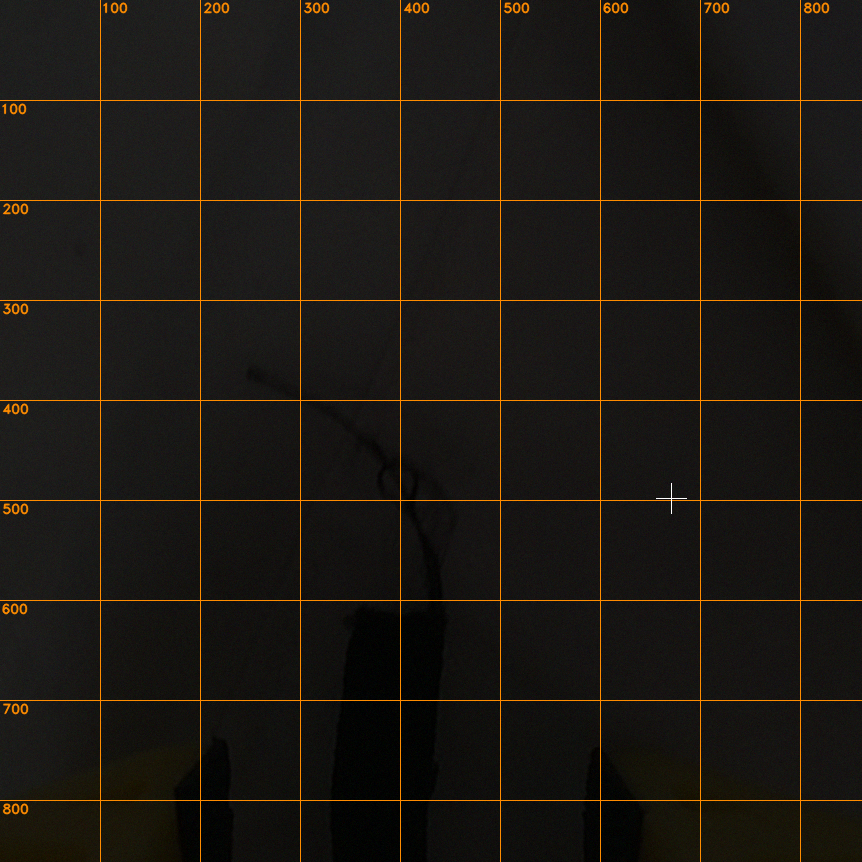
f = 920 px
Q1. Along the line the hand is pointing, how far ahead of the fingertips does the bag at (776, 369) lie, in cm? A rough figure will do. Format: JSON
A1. {"result_cm": 4}

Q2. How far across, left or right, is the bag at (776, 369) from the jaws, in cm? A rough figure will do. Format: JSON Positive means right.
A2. {"right_cm": 4}

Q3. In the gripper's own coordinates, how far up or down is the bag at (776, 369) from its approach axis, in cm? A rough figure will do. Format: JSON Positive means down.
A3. {"down_cm": -3}

